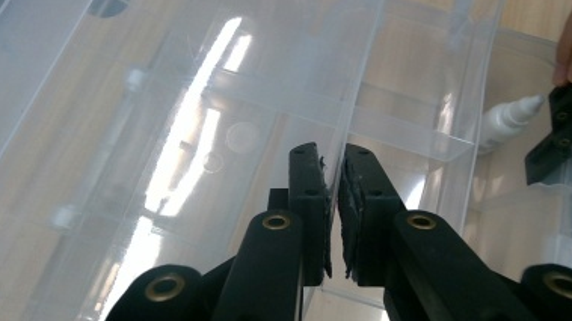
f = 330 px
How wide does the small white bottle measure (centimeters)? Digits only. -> 2.9
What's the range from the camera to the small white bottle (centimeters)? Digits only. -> 25.5
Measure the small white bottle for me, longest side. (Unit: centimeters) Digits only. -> 5.8
